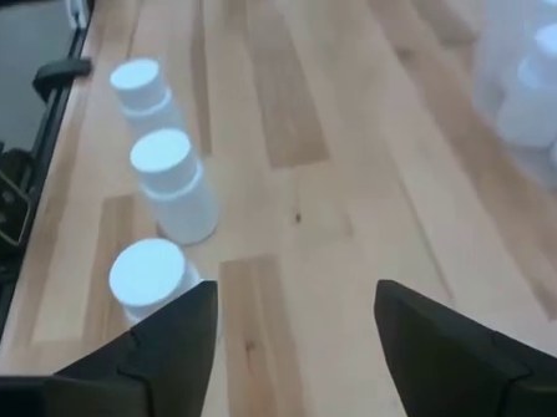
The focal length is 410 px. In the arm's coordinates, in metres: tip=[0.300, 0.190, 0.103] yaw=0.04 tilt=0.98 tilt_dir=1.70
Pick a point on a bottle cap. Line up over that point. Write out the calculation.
Bottle cap: pixel (148, 269)
Going straight down, the gripper lands at: (310, 399)
Error right in the image ≈ -0.067 m
Error up in the image ≈ 0.043 m
Image right, in the arm's axes = (cos(yaw), sin(yaw)) = (cos(0.04), sin(0.04)) = (0.999, 0.040)
Image up, in the arm's axes = (-sin(yaw), cos(yaw)) = (-0.040, 0.999)
Move = error right × image right + error up × image up = -0.067 × (0.999, 0.040) + 0.043 × (-0.040, 0.999) = (-0.069, 0.040) m
New position = tip + move = (0.300, 0.190) + (-0.069, 0.040) = (0.231, 0.230) m
Distance to move = √((-0.069)² + 0.040²) = 0.080 m
Lined up before moving (within 0.02 m)? 0.080 ≥ 0.02, so no
